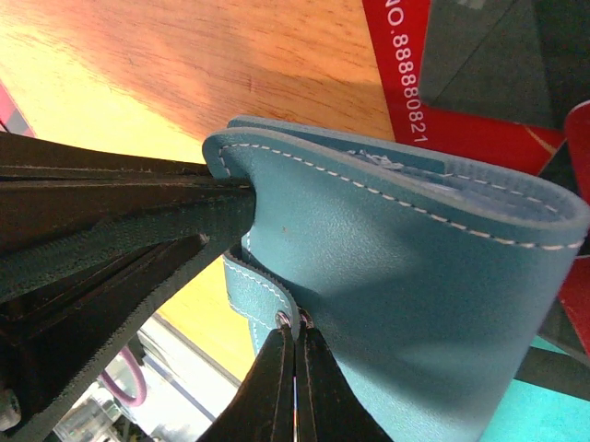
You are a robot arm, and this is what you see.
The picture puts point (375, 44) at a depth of 6 centimeters.
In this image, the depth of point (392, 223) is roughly 6 centimeters.
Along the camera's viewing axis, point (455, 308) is 6 centimeters out.
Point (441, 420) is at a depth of 8 centimeters.
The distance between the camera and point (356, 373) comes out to 9 centimeters.
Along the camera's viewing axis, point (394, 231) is 6 centimeters out.
